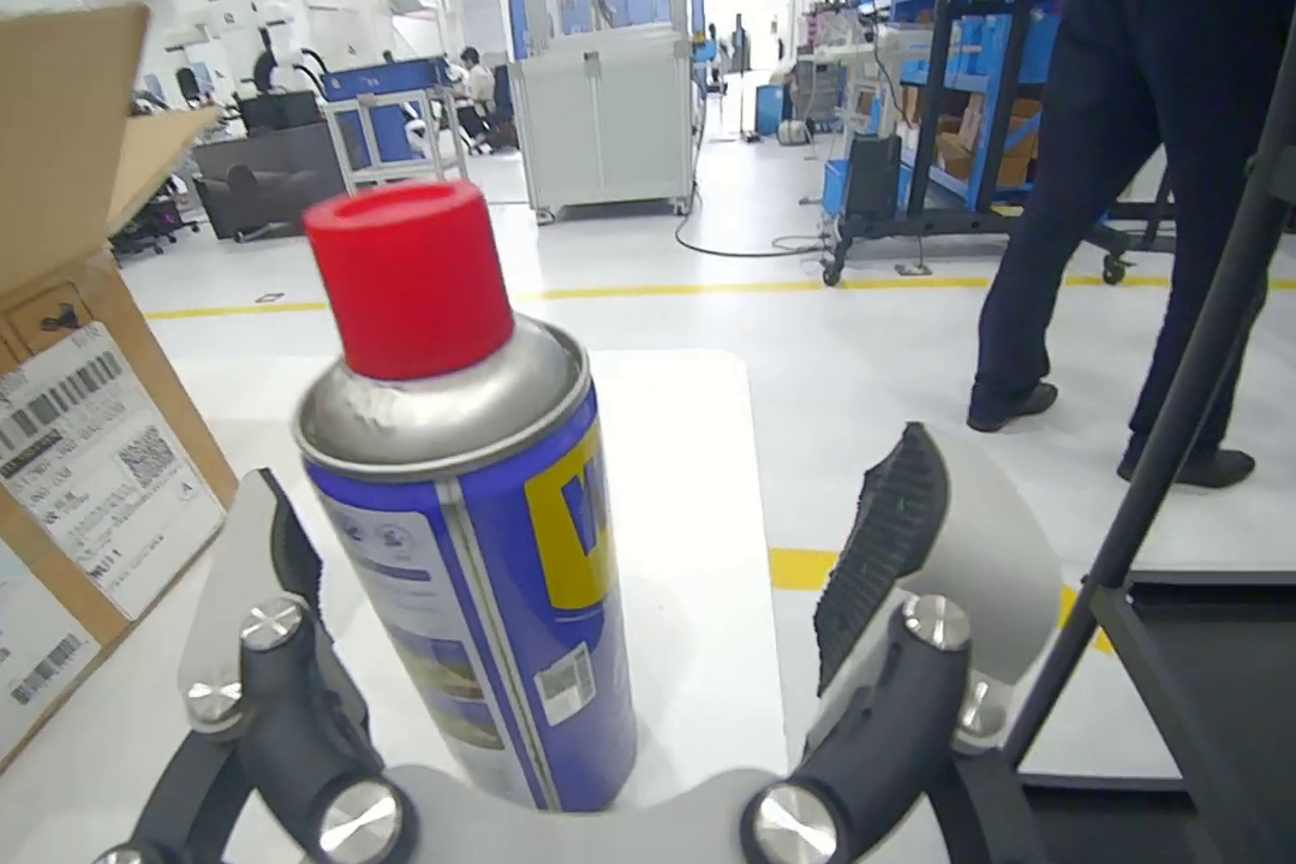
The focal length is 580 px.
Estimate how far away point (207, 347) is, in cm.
239.1
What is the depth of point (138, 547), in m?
0.28
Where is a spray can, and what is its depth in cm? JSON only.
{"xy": [478, 496], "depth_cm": 10.5}
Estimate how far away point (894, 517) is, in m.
0.09
